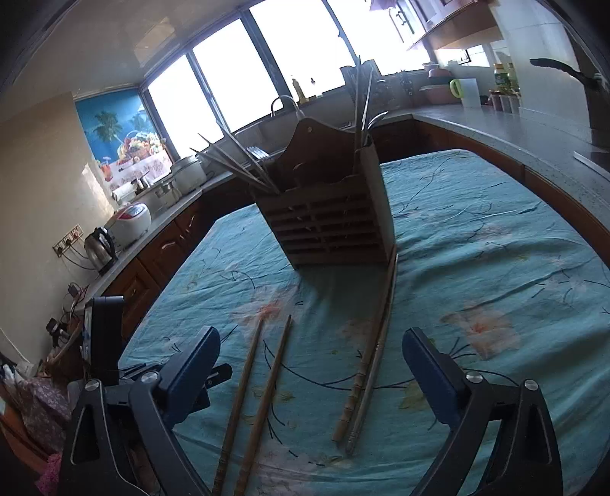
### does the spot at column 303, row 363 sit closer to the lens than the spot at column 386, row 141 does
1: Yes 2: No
1

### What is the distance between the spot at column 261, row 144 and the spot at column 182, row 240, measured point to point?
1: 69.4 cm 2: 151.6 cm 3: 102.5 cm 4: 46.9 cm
3

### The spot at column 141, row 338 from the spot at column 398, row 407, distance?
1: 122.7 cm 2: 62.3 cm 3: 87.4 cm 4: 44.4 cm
4

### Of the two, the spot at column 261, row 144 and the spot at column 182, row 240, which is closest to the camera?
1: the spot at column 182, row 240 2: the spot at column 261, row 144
1

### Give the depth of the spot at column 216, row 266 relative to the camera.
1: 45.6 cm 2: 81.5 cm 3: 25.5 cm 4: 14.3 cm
1

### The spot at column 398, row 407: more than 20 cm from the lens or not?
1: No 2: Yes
1

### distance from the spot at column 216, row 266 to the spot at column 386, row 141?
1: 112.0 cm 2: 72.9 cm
1

